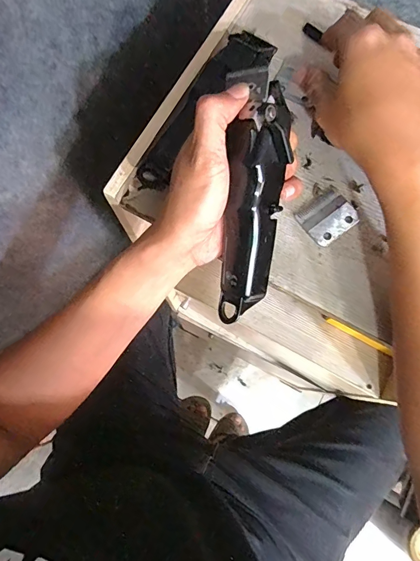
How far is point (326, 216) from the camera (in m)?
0.34
